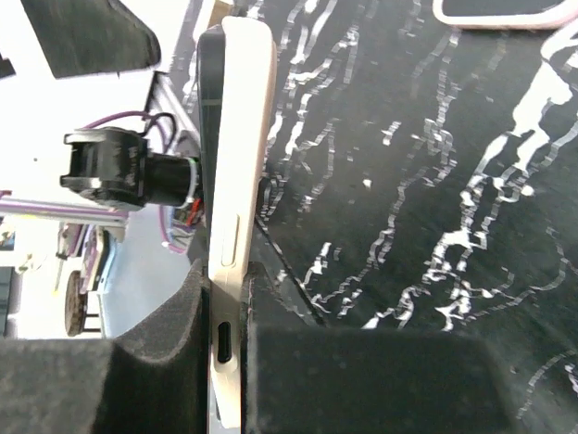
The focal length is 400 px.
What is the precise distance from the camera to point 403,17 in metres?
0.263

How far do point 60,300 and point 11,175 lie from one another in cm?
182.3

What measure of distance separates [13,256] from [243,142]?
58.36 inches

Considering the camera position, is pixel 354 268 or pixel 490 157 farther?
pixel 354 268

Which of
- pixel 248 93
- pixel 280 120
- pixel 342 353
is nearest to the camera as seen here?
pixel 342 353

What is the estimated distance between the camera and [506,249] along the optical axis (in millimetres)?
197

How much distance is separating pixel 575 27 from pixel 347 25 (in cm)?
15.6

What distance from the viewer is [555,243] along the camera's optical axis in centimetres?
18.1

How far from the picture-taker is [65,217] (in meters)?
0.727

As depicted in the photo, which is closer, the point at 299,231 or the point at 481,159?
the point at 481,159

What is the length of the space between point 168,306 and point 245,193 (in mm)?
35

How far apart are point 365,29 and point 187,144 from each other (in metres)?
0.325

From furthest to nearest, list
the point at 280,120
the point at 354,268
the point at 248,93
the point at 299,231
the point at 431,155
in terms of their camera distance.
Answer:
the point at 280,120 > the point at 299,231 > the point at 354,268 > the point at 431,155 > the point at 248,93

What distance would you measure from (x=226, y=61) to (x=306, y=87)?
25.5 cm

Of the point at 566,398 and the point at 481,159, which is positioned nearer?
the point at 566,398

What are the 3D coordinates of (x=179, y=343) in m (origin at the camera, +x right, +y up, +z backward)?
(-0.020, -0.022, -0.070)

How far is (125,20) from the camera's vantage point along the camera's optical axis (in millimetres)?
153

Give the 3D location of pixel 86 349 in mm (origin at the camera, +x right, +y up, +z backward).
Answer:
(-17, -11, -32)

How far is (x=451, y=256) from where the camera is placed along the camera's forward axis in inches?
8.60

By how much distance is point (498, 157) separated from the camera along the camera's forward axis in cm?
20.5

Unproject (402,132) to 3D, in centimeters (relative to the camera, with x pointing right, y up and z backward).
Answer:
(6.9, 5.2, -25.3)

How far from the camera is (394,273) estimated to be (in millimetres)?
247

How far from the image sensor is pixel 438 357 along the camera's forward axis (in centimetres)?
3.4
